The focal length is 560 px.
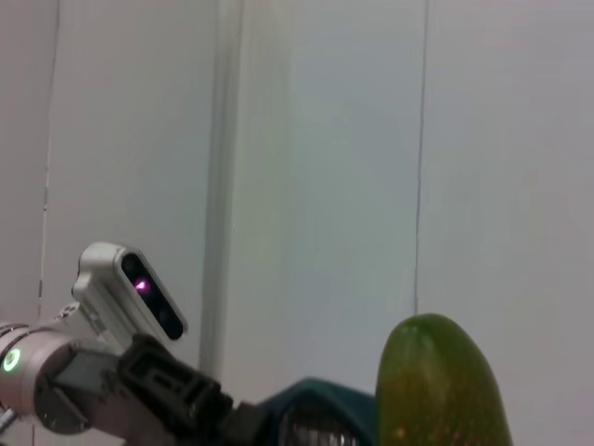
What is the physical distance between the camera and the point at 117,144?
3.573 ft

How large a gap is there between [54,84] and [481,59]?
85.6 cm

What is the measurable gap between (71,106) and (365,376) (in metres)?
0.775

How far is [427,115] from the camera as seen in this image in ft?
1.813

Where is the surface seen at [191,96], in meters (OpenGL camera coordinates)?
(-0.220, 0.254, -1.115)

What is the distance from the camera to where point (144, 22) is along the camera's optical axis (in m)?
1.090

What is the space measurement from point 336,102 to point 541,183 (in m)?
0.346

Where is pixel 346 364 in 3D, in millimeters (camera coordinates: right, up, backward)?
(52, -167, -674)

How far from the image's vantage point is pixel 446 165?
52.5 cm

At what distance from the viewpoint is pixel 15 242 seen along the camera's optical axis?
1.080 m

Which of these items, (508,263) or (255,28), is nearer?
(508,263)

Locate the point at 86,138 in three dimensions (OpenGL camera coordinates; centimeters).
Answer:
(-41.2, 16.4, -107.9)

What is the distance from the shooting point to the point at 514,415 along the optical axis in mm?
449

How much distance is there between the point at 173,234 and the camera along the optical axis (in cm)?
111.2

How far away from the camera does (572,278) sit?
404 millimetres

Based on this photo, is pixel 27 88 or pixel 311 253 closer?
pixel 311 253

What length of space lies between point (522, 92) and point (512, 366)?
21.7cm

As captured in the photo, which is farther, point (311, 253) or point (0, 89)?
point (0, 89)

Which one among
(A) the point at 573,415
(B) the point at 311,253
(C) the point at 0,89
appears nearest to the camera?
(A) the point at 573,415

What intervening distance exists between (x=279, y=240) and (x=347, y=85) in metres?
0.272

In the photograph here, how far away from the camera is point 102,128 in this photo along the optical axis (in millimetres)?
1082

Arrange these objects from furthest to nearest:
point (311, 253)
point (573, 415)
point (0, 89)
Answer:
1. point (0, 89)
2. point (311, 253)
3. point (573, 415)

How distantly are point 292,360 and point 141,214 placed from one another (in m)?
0.473
